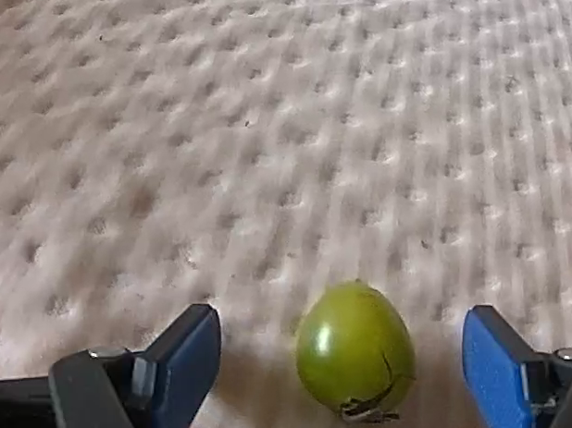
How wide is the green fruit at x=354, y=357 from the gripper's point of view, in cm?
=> 3.0 cm.
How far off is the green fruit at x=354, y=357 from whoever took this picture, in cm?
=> 14.9 cm.
